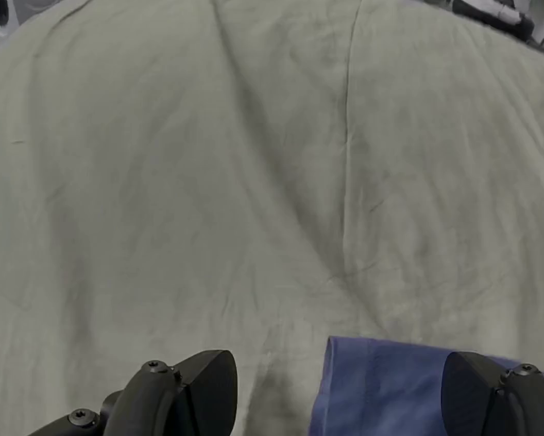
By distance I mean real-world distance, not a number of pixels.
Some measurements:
Query: Work out how far point (248, 178) is from point (230, 31). No need to be exact.
Result: 241 mm
Query: Give me the range from the camera to point (230, 31). No need to be exact.
Result: 312 mm
Query: From the camera, how far is point (217, 36)? No need to be exact.
Result: 302 mm
Query: Camera distance of point (248, 178)? No need to be exact.
Result: 183 mm
Query: Need depth of point (242, 289) from the camera. No need to be exact.
Result: 144 mm
Query: how far away is point (523, 108) from the camera in this shot
No need to be exact.
Result: 258 mm
